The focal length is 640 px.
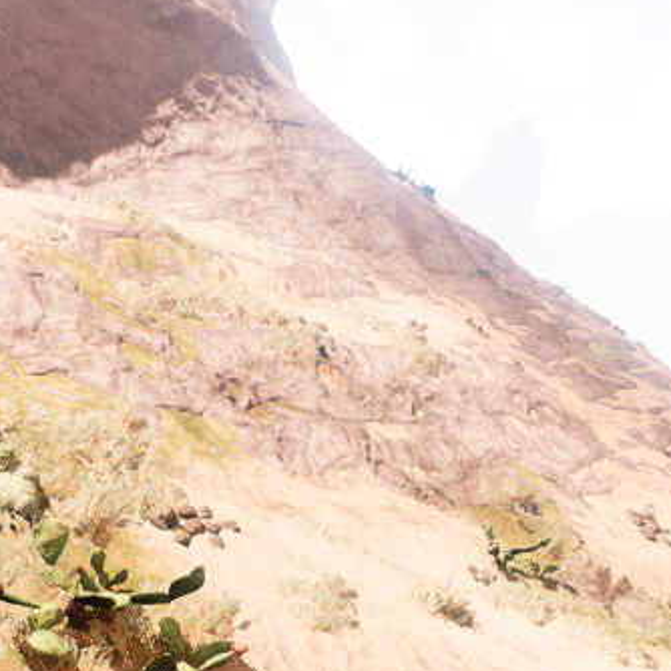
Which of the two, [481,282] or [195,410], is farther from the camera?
[481,282]

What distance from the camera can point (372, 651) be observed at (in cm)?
421

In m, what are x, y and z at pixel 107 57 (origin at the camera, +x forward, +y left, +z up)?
(15.25, 5.26, 6.18)

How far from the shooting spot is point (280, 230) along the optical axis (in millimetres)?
14477

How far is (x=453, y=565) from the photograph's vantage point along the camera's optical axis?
6.71 metres

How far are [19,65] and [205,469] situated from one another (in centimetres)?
1116

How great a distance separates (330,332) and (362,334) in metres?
0.81

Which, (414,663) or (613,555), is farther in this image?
(613,555)

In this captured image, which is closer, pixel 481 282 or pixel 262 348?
pixel 262 348

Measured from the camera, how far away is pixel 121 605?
312 cm

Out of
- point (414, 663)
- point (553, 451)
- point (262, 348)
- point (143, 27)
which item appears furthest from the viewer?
point (143, 27)

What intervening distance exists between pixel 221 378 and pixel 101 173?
8096 millimetres

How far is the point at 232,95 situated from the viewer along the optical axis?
17.2 metres

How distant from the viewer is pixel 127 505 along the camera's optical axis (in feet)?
15.2

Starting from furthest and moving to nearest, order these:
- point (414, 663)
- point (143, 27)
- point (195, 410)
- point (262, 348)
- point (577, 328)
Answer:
1. point (577, 328)
2. point (143, 27)
3. point (262, 348)
4. point (195, 410)
5. point (414, 663)

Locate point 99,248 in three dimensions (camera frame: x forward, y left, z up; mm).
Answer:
(8933, 3321, 1185)

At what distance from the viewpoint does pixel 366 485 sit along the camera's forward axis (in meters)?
7.84

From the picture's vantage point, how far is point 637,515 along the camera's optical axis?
34.4ft

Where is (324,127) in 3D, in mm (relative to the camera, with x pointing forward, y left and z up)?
(18812, 446, 5483)

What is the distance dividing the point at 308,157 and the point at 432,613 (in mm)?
13698

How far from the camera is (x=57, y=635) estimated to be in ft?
9.03

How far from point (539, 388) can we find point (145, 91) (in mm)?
11026

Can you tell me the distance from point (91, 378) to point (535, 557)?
5709mm
